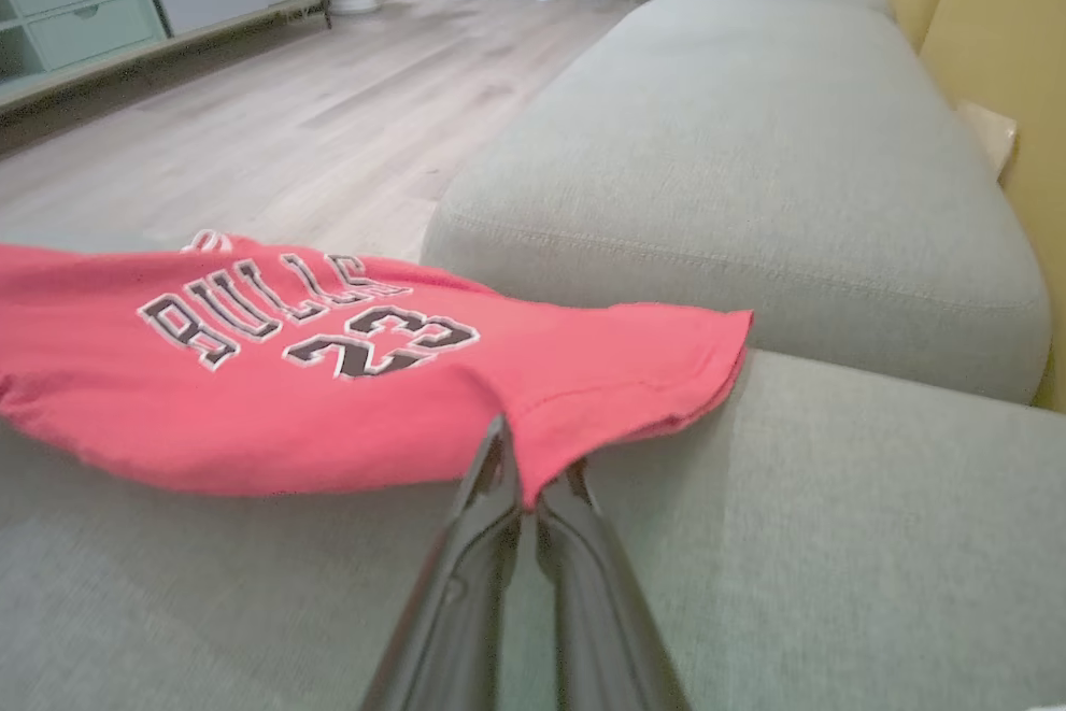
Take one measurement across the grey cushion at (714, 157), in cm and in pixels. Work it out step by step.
Physical size ~ 50.9 cm
Endpoints: (519, 116), (1017, 221)
Size in pixels = sqrt((1017 - 519)**2 + (221 - 116)**2) = 509 px
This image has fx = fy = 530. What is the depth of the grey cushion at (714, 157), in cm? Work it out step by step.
Depth = focal length * physical size / size in pixels = 530 * 50.9 / 509 = 53.0 cm
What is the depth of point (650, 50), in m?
0.767
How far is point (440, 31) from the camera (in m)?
2.505
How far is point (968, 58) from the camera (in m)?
0.781
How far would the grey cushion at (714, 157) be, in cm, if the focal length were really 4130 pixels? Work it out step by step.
Depth = focal length * physical size / size in pixels = 4130 * 50.9 / 509 = 413.0 cm
